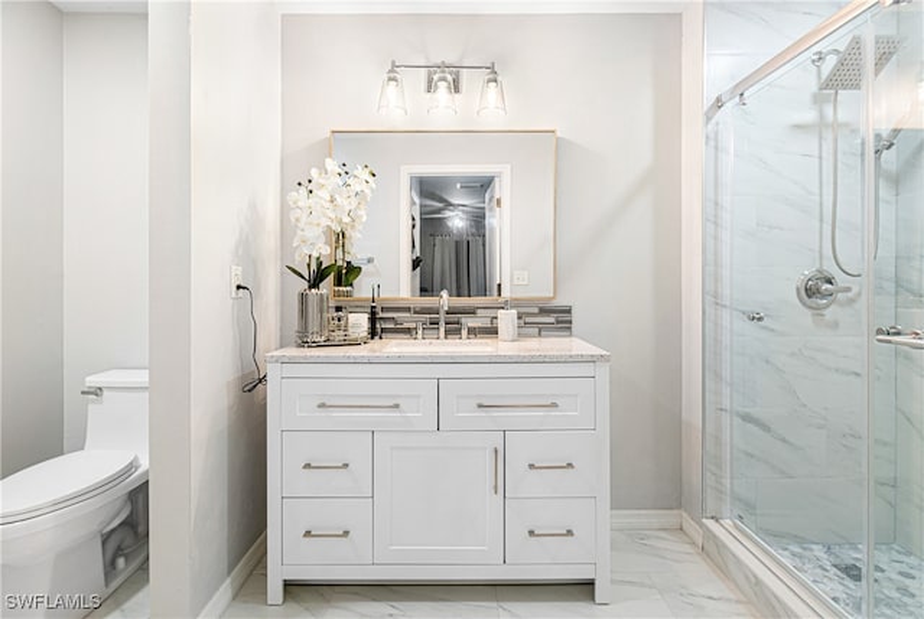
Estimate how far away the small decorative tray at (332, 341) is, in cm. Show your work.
Opposite edges: (296, 343), (368, 340)
Real span ≈ 28.7 cm
Span in pixels = √((368 − 296)² + (343 − 340)²) = 72 px
Focal length ≈ 580 px
Depth = focal length × real span ÷ span in pixels = 580 × 28.7 ÷ 72 = 231.2 cm
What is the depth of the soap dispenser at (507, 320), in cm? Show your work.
Opposite edges: (506, 298), (508, 341)
Real span ≈ 18.8 cm
Span in pixels = √((508 − 506)² + (341 − 298)²) = 43 px
Depth = focal length × real span ÷ span in pixels = 580 × 18.8 ÷ 43 = 253.6 cm
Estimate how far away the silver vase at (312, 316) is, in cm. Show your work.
Opposite edges: (314, 288), (313, 343)
Real span ≈ 21.4 cm
Span in pixels = √((314 − 313)² + (343 − 288)²) = 55 px
Depth = focal length × real span ÷ span in pixels = 580 × 21.4 ÷ 55 = 225.7 cm
